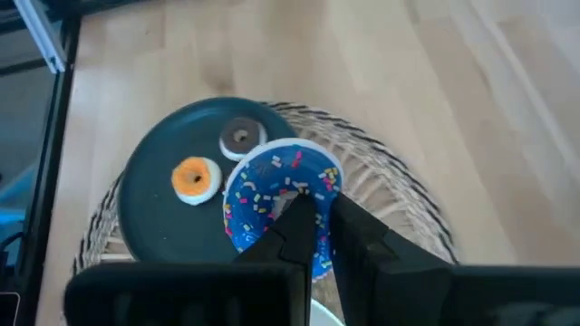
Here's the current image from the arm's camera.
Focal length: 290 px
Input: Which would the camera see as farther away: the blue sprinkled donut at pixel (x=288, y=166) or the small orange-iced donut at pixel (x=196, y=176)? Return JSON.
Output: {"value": "small orange-iced donut"}
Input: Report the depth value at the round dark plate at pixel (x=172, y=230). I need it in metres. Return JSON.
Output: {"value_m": 0.298}
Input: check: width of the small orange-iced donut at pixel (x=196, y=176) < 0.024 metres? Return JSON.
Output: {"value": false}
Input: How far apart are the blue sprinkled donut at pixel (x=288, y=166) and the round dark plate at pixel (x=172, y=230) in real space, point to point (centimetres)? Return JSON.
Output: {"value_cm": 23.9}
